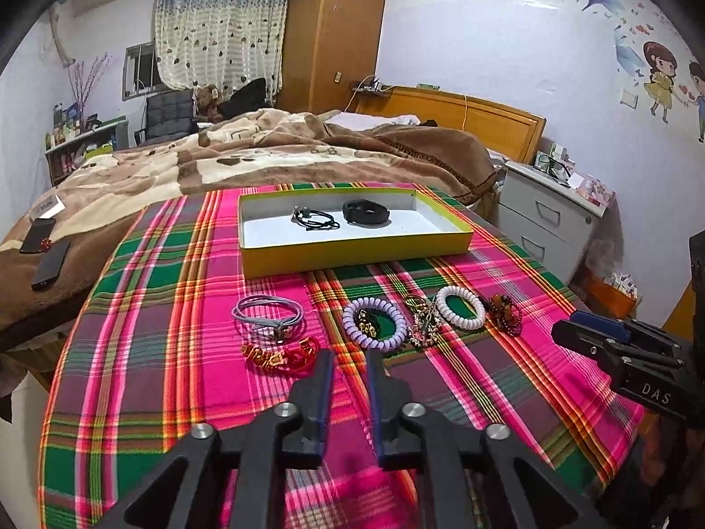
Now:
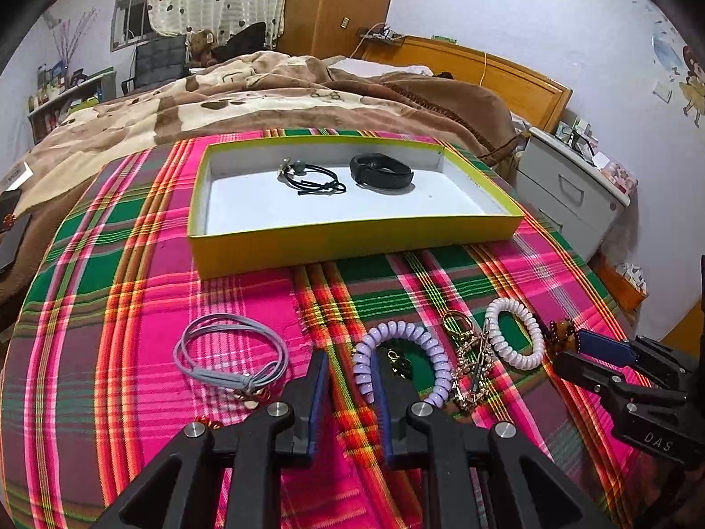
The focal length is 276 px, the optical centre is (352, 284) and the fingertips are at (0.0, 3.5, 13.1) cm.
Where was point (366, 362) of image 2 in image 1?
[351, 317]
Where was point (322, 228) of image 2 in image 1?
[326, 244]
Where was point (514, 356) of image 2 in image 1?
[457, 318]
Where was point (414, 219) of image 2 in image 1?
[385, 237]
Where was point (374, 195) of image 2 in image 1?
[360, 229]
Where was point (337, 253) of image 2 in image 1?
[334, 264]
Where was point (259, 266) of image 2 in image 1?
[283, 271]
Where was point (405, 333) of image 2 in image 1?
[375, 303]
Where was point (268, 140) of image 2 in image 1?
[281, 193]
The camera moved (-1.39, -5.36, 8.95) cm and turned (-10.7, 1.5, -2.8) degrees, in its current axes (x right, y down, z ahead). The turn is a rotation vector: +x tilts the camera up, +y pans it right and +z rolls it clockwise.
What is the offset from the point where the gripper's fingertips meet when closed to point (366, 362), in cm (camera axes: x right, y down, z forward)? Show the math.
Same point in image 1: (351, 317)
Lens distortion: small
Corrected for the turn = (351, 317) rotated by (10.7, -1.5, 2.8) degrees = (343, 265)
Parallax in y = 265 - 362 = -97 px
Pixels from centre = 265 - 284 = -19 px
Depth = (focal length · move down - pixels from centre · move ahead) / parallax = (276 · (-5.36) - (-19) · 8.95) / (-97) = (-1479.36 - (-170.05)) / (-97) = -1309.31 / (-97) = 13.5 cm
Right of the camera = (x - centre x) · depth / focal length = (366 - 352) · 13.5 / 276 = 0.7 cm
Down from the camera = (y - centre y) · depth / focal length = (362 - 284) · 13.5 / 276 = 3.8 cm
From the fingertips = (right, down, depth) - fingertips = (0.7, 3.8, 13.5) - (0.0, 3.5, 13.1) = (0.7, 0.3, 0.4) cm
Between the fingers? yes
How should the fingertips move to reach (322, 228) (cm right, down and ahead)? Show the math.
Same point in image 1: (326, 244)
Lens distortion: small
Corrected for the turn = (326, 244) rotated by (10.7, -1.5, 2.8) degrees = (321, 188)
Parallax in y = 188 - 228 = -40 px
Pixels from centre = 188 - 284 = -96 px
Depth = (focal length · move down - pixels from centre · move ahead) / parallax = (276 · (-5.36) - (-96) · 8.95) / (-40) = (-1479.36 - (-859.2)) / (-40) = -620.16 / (-40) = 15.5 cm
Right of the camera = (x - centre x) · depth / focal length = (322 - 352) · 15.5 / 276 = -1.7 cm
Down from the camera = (y - centre y) · depth / focal length = (228 - 284) · 15.5 / 276 = -3.1 cm
From the fingertips = (right, down, depth) - fingertips = (-1.7, -3.1, 15.5) - (0.0, 3.5, 13.1) = (-1.7, -6.6, 2.4) cm
Between the fingers? no
